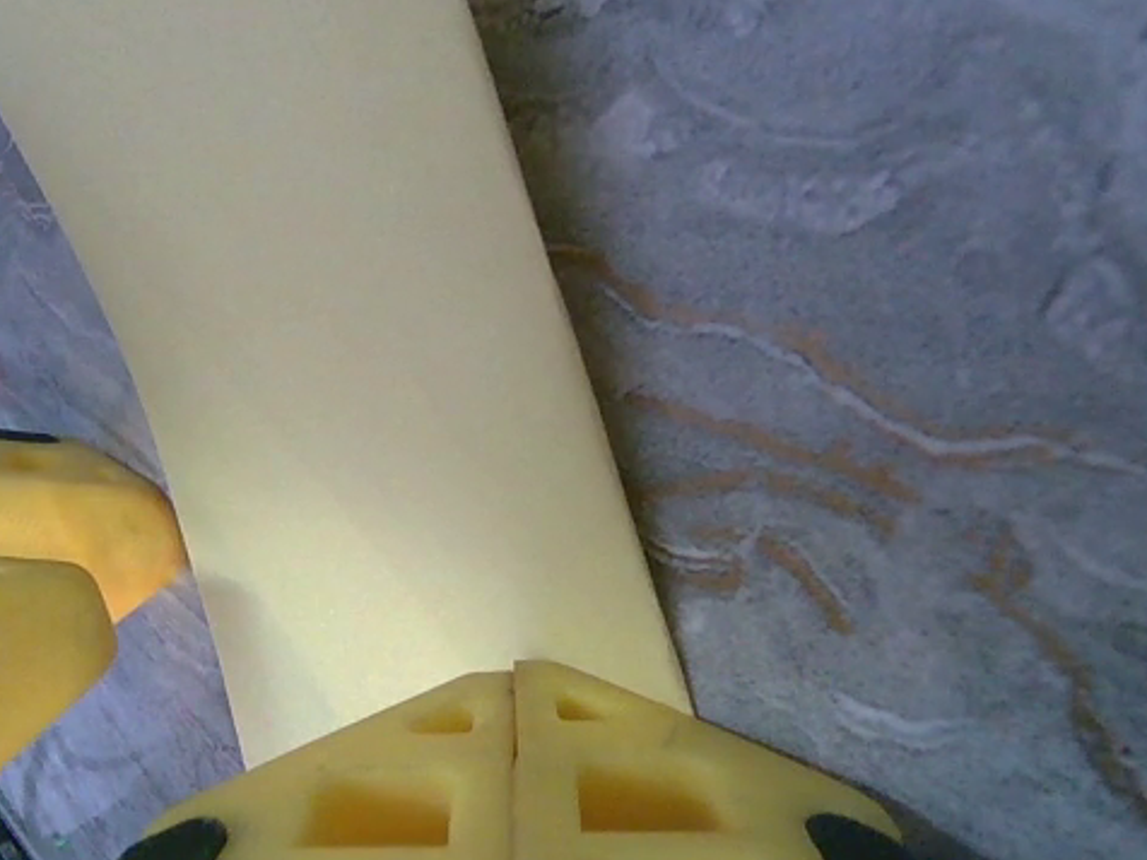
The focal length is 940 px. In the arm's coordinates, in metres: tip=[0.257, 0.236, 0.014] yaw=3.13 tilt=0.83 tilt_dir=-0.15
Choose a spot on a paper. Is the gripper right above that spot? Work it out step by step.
Paper: at (290, 239)
Spot straight below the gripper: (528, 706)
Gap right in the picture: about -0.032 m
Gap up in the picture: about 0.044 m
Picture right, in the arm's axes = (cos(yaw), sin(yaw)) = (cos(3.13), sin(3.13)) = (-1.000, 0.012)
Picture up, in the arm's axes = (-sin(yaw), cos(yaw)) = (-0.012, -1.000)
Move = gap right * picture right + gap up * picture up = -0.032 * (-1.000, 0.012) + 0.044 * (-0.012, -1.000) = (0.031, -0.044) m
Target = tip + move = (0.257, 0.236) + (0.031, -0.044) = (0.288, 0.192) m
Length of the move = sqrt(0.031^2 + (-0.044)^2) = 0.054 m
Lined up (within 0.02 m)? 0.054 >= 0.02, so no
